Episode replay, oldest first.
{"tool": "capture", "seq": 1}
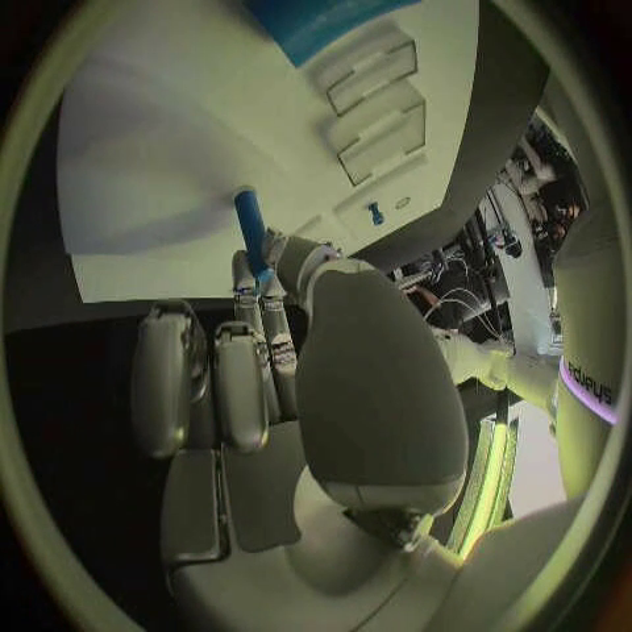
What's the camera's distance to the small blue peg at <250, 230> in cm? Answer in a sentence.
I'd say 11.7 centimetres.
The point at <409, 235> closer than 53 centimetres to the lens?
yes
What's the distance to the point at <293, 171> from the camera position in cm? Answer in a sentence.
The point at <293, 171> sits about 12.2 centimetres away.
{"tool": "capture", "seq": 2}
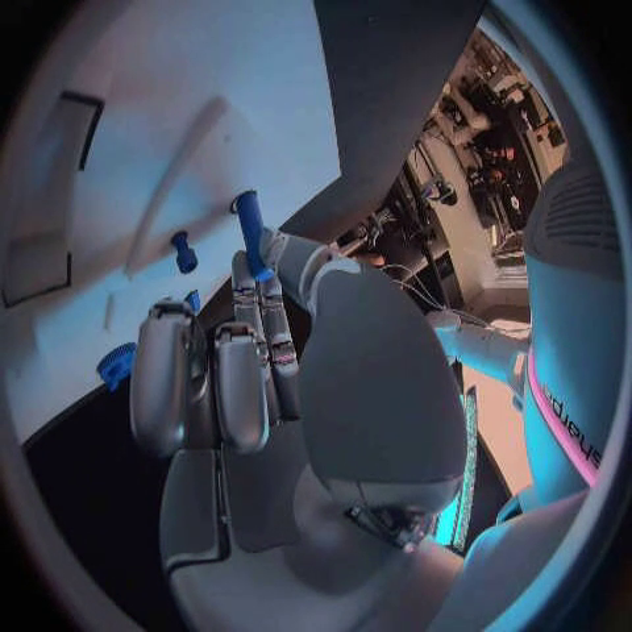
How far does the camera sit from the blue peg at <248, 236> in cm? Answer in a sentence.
The depth is 11.2 centimetres.
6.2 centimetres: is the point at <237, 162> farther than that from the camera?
yes
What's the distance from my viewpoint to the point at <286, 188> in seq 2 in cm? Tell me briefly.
Maybe 14.6 centimetres.
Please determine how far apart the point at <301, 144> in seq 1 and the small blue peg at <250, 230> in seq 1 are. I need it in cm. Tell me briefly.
Roughly 6.2 centimetres in a straight line.
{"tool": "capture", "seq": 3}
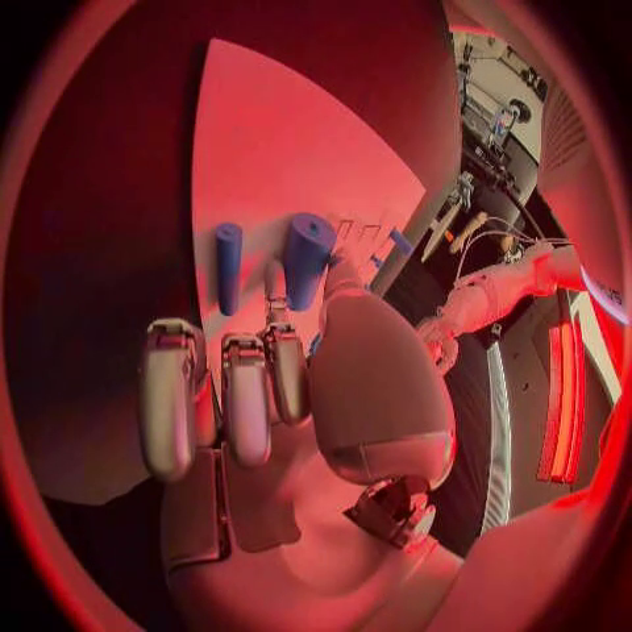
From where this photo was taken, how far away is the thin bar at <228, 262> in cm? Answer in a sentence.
That's 8.7 centimetres.
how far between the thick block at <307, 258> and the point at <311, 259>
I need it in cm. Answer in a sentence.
It comes to 0.3 centimetres.
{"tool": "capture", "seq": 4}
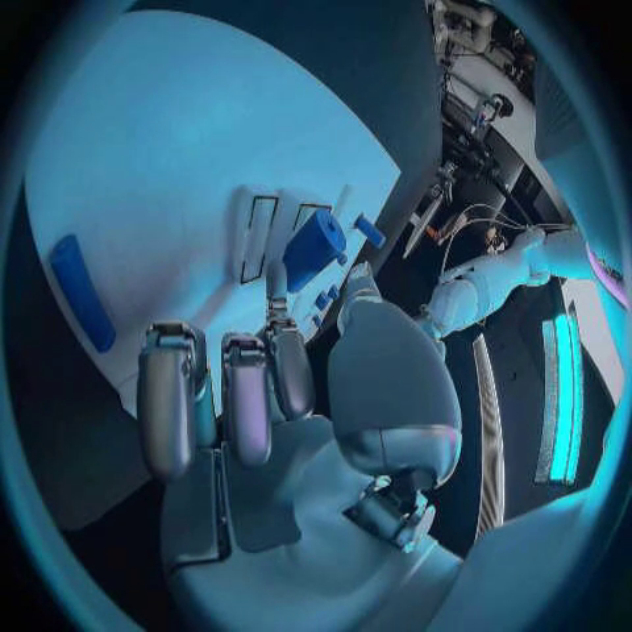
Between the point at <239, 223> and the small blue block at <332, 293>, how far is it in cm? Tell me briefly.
Just about 23.0 centimetres.
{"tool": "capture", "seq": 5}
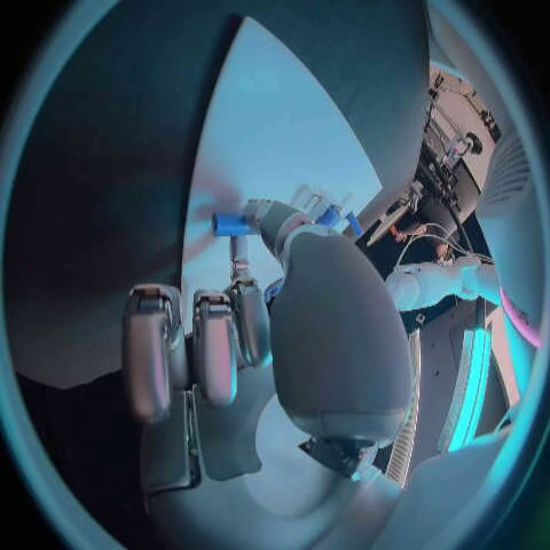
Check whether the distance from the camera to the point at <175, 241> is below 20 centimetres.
yes
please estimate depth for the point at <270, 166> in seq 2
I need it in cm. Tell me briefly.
Close to 10.7 centimetres.
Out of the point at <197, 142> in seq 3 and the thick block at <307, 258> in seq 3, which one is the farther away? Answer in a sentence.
The farther one is the thick block at <307, 258> in seq 3.
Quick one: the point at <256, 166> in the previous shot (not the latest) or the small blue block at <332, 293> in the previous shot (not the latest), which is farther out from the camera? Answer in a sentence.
The more distant is the small blue block at <332, 293> in the previous shot (not the latest).
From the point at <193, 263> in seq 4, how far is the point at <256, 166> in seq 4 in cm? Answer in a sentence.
That's roughly 6.2 centimetres.
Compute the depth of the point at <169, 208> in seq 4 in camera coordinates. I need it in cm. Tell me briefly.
Roughly 6.6 centimetres.
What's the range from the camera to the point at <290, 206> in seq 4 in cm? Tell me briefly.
Around 11.1 centimetres.
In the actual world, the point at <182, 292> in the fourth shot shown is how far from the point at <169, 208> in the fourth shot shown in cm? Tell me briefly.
Looks like 5.0 centimetres.
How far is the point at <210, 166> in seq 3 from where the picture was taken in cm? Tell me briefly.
Close to 6.3 centimetres.
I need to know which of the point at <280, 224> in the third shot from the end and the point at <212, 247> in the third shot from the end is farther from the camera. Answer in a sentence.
I'd go with the point at <280, 224> in the third shot from the end.
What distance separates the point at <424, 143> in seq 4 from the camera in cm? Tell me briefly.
Estimated at 24.9 centimetres.
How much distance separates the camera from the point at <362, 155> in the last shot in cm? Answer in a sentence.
That's 15.6 centimetres.
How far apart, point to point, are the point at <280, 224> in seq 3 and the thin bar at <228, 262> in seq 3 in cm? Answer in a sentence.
That's roughly 4.8 centimetres.
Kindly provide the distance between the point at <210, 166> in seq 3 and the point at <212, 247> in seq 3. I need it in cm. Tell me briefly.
Estimated: 3.9 centimetres.
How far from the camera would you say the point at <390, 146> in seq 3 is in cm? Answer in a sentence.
I'd estimate 13.4 centimetres.
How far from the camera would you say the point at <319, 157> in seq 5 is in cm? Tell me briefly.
12.7 centimetres, roughly.
